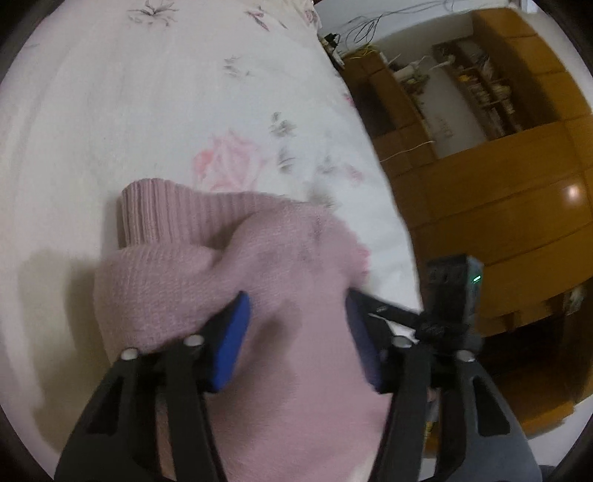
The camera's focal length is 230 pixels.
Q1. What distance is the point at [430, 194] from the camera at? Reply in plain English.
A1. Judging by eye, the point at [430, 194] is 1.32 m from the camera.

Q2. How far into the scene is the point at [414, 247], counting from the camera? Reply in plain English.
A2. The point at [414, 247] lies at roughly 1.41 m from the camera.

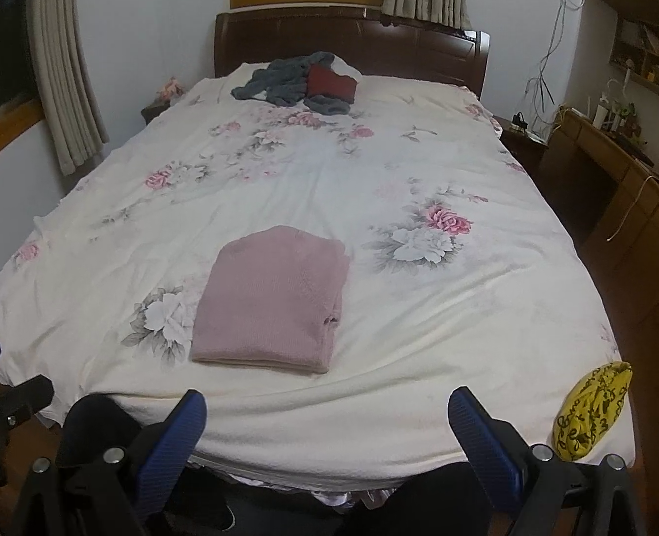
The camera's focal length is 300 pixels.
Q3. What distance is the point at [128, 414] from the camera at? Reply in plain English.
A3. Judging by eye, the point at [128, 414] is 0.37 m from the camera.

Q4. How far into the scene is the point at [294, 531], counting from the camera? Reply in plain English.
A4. The point at [294, 531] lies at roughly 0.57 m from the camera.

